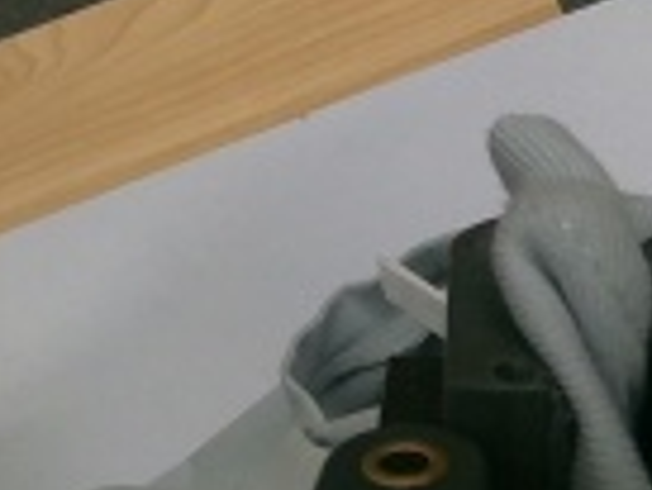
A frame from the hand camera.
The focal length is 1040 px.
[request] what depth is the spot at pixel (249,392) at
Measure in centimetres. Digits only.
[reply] 40.0
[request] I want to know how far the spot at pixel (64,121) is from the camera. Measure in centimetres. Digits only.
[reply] 46.7
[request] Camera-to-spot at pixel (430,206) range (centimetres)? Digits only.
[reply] 40.6
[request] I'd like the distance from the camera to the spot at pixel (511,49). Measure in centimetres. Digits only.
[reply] 41.7
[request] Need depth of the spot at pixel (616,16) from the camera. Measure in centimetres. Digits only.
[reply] 41.2
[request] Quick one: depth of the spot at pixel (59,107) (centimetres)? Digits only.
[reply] 47.0
